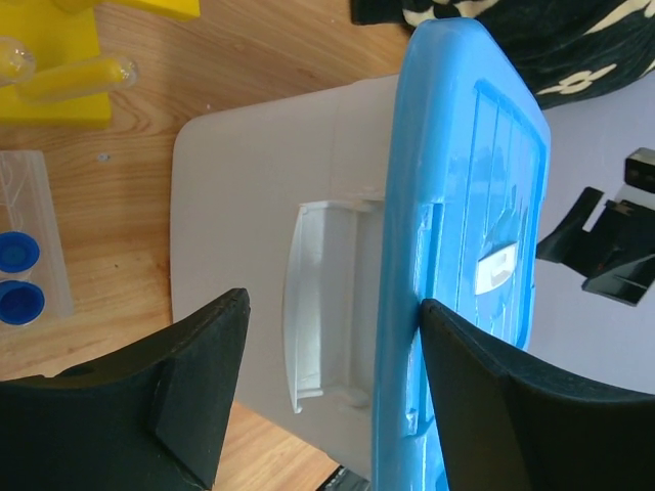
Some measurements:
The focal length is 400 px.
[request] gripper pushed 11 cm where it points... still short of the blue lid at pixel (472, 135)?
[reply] no
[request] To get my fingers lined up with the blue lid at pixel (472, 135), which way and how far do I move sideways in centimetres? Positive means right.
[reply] 5.8
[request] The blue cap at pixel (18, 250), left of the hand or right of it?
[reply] left
